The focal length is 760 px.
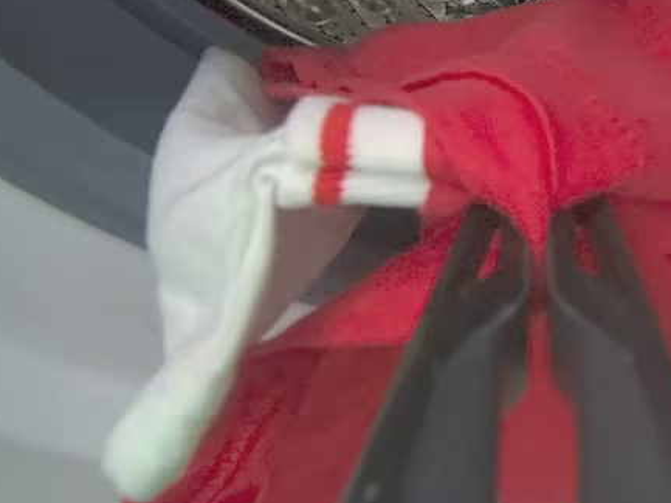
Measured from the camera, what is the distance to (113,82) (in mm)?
200

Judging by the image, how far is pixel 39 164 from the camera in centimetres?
20.4

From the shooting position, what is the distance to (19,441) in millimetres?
284

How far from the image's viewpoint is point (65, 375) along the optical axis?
27.2 centimetres

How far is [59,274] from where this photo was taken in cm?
24.0

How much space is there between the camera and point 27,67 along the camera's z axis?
18.3 cm

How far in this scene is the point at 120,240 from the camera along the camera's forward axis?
0.739 ft

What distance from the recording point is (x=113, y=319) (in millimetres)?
254

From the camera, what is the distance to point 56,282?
0.243 m
